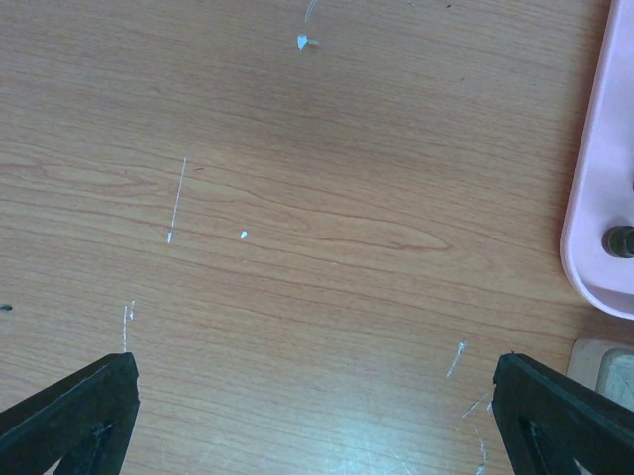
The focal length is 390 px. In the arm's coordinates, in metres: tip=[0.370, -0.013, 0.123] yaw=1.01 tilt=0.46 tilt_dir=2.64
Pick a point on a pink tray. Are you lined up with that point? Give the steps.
Pink tray: pixel (601, 195)
Going straight down, the gripper lands at: (322, 310)
Error right in the picture ≈ 0.143 m
Error up in the picture ≈ 0.059 m
Picture right, in the arm's axes = (cos(yaw), sin(yaw)) = (cos(1.01), sin(1.01)) = (0.532, 0.847)
Picture up, in the arm's axes = (-sin(yaw), cos(yaw)) = (-0.847, 0.532)
Move = error right · picture right + error up · picture up = 0.143 · (0.532, 0.847) + 0.059 · (-0.847, 0.532) = (0.026, 0.153) m
New position = tip + move = (0.370, -0.013) + (0.026, 0.153) = (0.396, 0.140) m
Distance to move = √(0.026² + 0.153²) = 0.155 m
Lined up (within 0.02 m)? 0.155 ≥ 0.02, so no
